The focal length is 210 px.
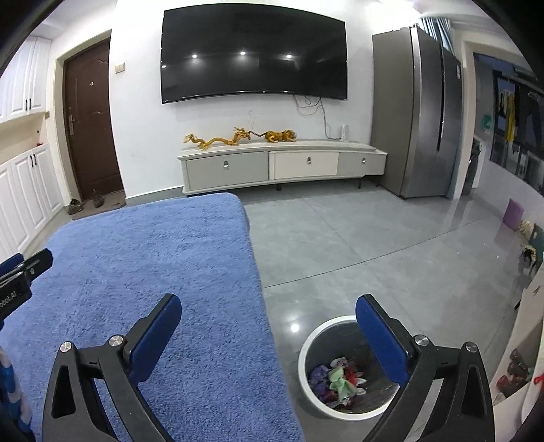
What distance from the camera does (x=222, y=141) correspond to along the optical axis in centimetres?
144.0

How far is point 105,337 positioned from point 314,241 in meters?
1.07

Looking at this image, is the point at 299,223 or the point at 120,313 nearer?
the point at 120,313

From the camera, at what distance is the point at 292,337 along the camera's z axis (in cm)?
66.7

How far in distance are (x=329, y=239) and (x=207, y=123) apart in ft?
4.09

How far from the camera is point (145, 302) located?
223mm

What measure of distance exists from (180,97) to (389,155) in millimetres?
1894

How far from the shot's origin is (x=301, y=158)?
1.52 meters

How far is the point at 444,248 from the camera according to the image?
1050mm

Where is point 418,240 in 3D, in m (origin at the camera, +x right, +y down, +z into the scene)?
(1.002, 0.026, 1.135)

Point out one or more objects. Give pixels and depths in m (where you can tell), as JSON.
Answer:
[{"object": "blue rug", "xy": [153, 258], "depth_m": 0.295}, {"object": "tall grey fridge", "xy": [418, 116], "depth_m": 1.185}, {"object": "purple container", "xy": [513, 213]}]

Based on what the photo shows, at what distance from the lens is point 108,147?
162.5 cm

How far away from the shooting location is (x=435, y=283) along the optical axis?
0.82 m

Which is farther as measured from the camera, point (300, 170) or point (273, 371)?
point (300, 170)

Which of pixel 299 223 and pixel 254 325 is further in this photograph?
pixel 299 223

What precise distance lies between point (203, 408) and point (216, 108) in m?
1.72

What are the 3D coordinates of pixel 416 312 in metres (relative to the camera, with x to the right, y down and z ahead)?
(0.640, 0.332, 0.692)

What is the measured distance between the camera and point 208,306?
22.5 centimetres
